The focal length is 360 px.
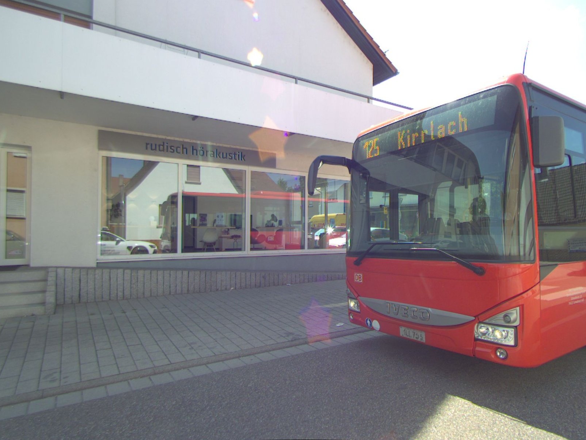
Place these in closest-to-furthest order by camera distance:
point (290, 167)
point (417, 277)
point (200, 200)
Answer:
point (417, 277) → point (290, 167) → point (200, 200)

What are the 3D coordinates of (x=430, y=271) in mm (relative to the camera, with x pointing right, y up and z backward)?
(1453, -521, -3757)

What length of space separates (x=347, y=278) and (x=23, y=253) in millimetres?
6865

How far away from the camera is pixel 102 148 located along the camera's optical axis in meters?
8.11

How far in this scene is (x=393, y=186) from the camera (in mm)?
4451

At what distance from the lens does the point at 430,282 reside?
3.76 meters

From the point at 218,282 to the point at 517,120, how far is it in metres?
6.80

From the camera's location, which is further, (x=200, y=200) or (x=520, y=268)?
(x=200, y=200)

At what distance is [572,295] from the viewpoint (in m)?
3.61

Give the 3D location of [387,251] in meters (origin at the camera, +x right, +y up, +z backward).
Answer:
(1.13, -0.37, -4.29)

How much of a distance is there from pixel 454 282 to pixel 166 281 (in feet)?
20.1

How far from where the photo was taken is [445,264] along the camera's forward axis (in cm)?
359

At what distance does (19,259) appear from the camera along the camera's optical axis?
7642mm

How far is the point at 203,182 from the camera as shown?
46.0 feet

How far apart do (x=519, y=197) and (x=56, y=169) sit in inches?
329

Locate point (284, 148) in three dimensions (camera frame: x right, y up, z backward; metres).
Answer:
(-0.22, 1.92, -10.11)

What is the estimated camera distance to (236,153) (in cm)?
967

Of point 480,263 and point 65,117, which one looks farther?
point 65,117

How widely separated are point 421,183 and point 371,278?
128 centimetres

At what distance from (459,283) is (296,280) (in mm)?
6317

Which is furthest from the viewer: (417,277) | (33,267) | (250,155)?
(250,155)

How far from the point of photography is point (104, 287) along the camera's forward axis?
285 inches

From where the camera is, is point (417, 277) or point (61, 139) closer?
point (417, 277)
